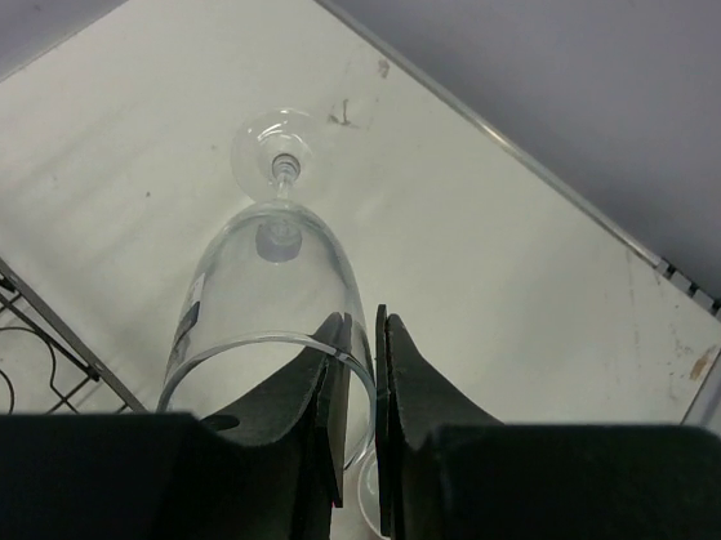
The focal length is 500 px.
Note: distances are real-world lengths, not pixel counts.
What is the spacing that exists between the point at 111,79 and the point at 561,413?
53.7 cm

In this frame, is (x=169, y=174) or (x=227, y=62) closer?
(x=169, y=174)

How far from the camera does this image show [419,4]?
20.82 inches

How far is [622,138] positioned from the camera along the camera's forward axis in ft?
1.553

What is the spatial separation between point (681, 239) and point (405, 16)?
384mm

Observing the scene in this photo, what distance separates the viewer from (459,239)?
0.489 metres

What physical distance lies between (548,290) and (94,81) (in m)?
0.490

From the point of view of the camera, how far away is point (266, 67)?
0.528 m

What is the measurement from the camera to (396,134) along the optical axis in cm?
51.9

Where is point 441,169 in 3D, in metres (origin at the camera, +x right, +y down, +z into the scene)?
(0.084, -0.103, 0.512)

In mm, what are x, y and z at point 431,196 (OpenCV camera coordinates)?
(71, -74, 501)

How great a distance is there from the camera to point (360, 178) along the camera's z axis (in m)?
0.499

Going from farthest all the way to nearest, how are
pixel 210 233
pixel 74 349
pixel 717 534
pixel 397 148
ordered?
pixel 397 148, pixel 210 233, pixel 74 349, pixel 717 534

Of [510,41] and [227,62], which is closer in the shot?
[510,41]

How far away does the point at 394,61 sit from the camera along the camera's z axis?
1.812ft

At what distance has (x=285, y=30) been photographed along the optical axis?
54.6 centimetres

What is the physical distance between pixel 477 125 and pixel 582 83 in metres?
0.116

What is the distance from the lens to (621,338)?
47.4cm

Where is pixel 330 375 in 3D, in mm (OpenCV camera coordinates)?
(-6, 22, 104)

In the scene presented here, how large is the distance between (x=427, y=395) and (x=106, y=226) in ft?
1.440

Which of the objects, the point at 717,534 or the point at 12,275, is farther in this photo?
the point at 12,275

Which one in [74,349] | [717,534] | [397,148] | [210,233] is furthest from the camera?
[397,148]

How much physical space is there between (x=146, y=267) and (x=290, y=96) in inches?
8.78
